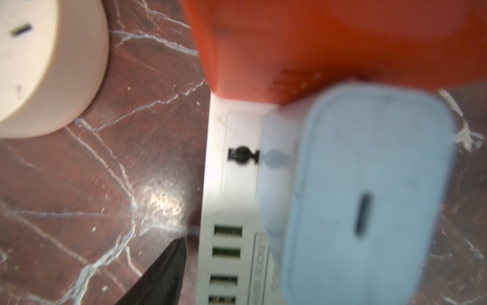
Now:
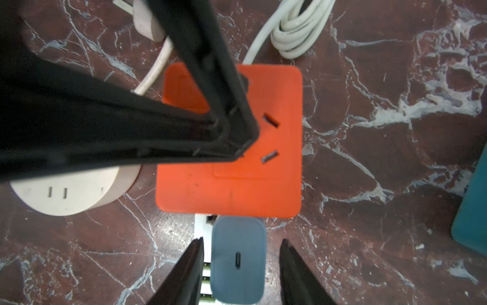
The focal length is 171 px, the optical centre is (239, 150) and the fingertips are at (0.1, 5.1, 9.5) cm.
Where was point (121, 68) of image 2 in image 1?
out of view
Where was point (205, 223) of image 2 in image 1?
[226, 160]
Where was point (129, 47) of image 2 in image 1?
out of view
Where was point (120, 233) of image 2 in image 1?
[74, 183]
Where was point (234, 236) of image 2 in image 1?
[366, 149]
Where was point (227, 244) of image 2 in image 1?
[339, 174]
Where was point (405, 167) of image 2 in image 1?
out of view
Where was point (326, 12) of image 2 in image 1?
out of view
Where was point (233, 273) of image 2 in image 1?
[346, 247]
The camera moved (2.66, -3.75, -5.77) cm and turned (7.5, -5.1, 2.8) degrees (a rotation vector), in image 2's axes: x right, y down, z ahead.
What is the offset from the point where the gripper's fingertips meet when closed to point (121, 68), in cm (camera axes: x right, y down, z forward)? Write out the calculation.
In image 1: out of view, so can't triangulate
Depth by eye: about 16.8 cm
Right of the camera: about -11.6 cm
Down from the camera: about -7.5 cm
Offset = (right, down, depth) - fingertips = (-11.6, -7.5, 16.8) - (0.1, 5.1, 9.5) = (-11.7, -12.6, 7.3) cm
Is that point where the fingertips would close? no
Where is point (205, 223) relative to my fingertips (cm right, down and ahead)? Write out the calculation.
In image 1: (226, 160)
Lens distortion: small, but non-square pixels can throw off triangulation
Depth by eye: about 13.0 cm
Right of the camera: about -2.5 cm
Down from the camera: about 5.1 cm
Offset = (right, down, depth) - fingertips = (-2.5, 5.1, 13.0) - (0.1, 5.1, 9.5) = (-2.6, 0.0, 3.5) cm
Is that point where the fingertips would close? no
